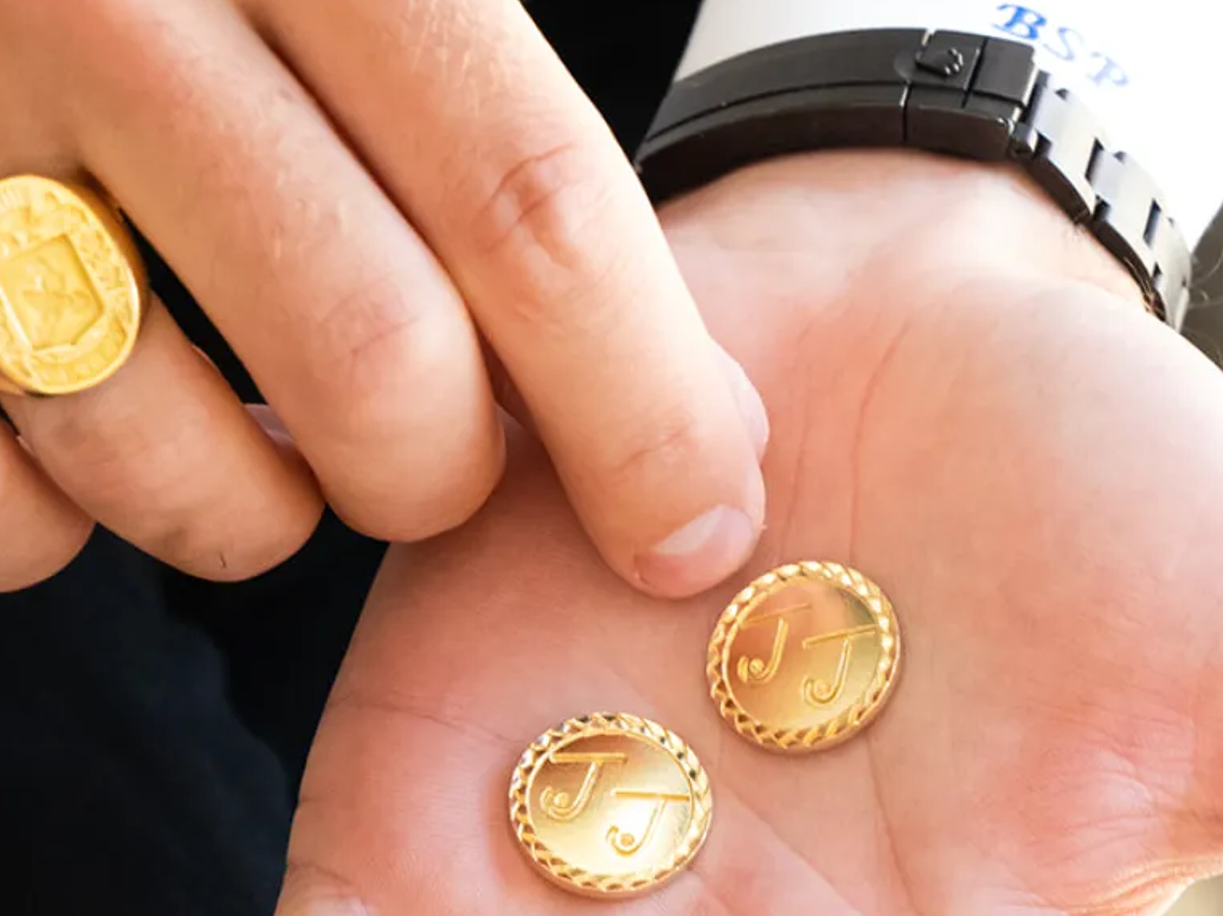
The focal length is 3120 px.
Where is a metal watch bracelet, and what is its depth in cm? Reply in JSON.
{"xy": [923, 114], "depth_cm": 39.5}
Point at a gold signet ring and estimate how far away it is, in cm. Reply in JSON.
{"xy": [37, 286], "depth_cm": 31.1}
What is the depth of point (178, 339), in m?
0.317
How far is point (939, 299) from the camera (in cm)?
36.8
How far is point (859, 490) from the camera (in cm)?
36.8
